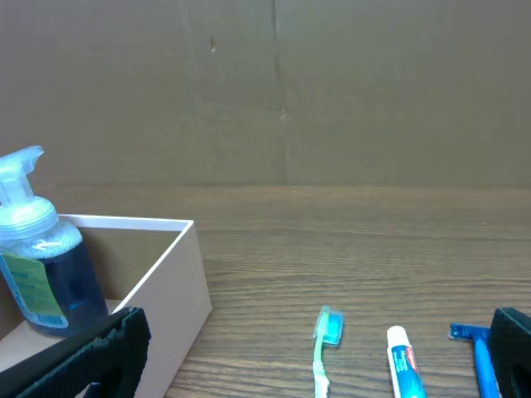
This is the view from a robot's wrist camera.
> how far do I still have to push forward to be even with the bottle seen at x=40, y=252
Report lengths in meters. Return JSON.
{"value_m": 0.175}
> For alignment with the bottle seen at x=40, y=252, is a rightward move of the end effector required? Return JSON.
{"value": false}
